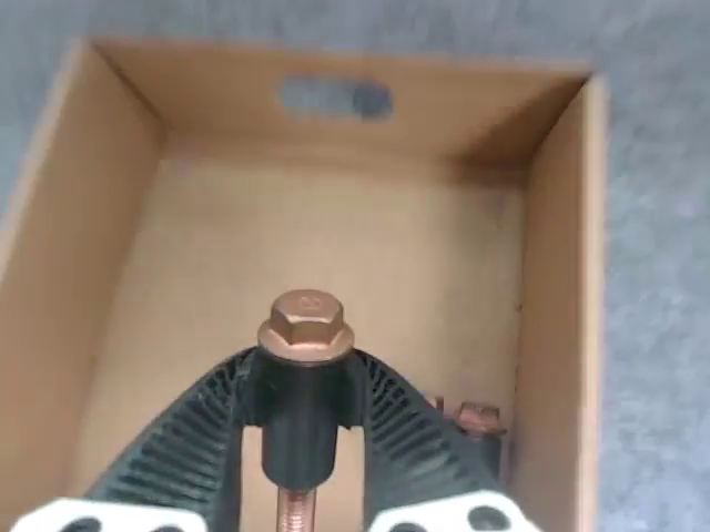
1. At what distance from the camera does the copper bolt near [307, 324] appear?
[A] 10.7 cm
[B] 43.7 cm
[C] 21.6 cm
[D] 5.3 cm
A
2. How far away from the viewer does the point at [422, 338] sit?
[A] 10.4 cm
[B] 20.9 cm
B
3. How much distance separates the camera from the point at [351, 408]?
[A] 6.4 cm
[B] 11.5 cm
B
